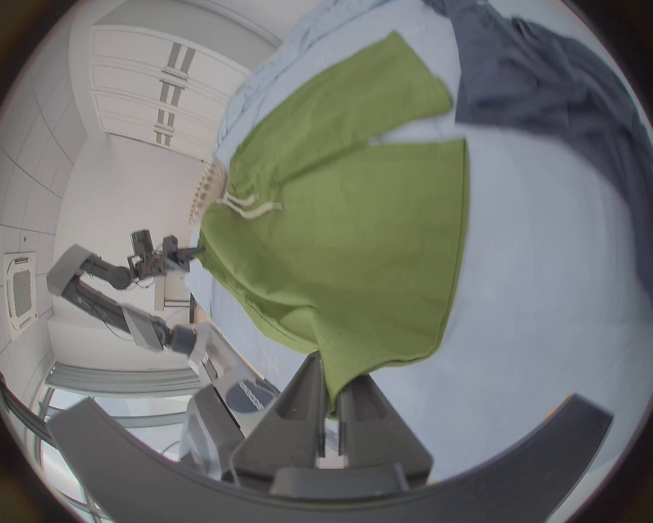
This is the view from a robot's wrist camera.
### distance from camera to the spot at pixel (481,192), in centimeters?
9.6 cm.

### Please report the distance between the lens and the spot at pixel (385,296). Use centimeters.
13.7 cm.

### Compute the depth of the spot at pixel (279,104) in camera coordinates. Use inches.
13.1 in.

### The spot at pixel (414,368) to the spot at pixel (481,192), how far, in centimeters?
13.9 cm.

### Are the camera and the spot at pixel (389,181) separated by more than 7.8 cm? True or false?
True.

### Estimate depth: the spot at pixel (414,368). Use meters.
0.113 m.

